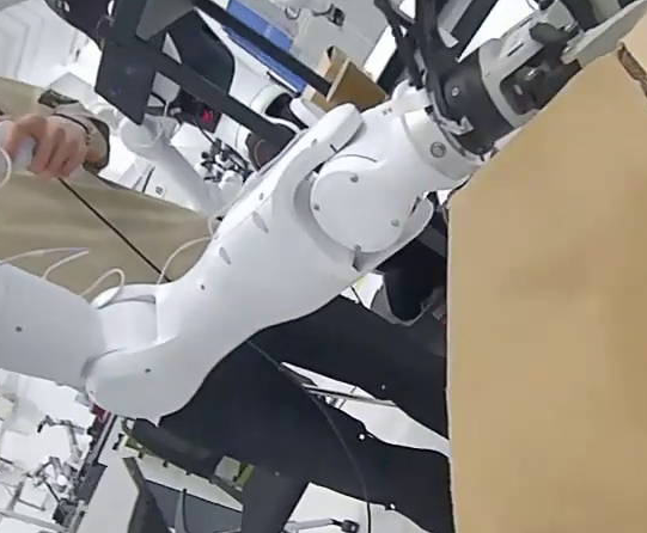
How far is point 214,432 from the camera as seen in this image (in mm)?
981

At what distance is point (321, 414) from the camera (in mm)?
1036

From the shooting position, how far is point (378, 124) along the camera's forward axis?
0.458 m

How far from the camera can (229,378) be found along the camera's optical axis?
0.975 metres

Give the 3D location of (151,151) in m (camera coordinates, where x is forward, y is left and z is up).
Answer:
(1.620, 0.420, 0.266)

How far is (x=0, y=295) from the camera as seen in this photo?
0.573 metres

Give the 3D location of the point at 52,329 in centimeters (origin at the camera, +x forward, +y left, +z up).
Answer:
(59.7, 25.2, -6.4)

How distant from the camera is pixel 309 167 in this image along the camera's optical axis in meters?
0.477

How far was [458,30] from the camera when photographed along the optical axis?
751 millimetres

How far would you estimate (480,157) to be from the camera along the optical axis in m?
0.429

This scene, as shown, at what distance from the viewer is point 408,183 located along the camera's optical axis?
1.482ft

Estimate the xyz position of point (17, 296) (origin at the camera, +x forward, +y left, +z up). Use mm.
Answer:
(581, 271, -33)
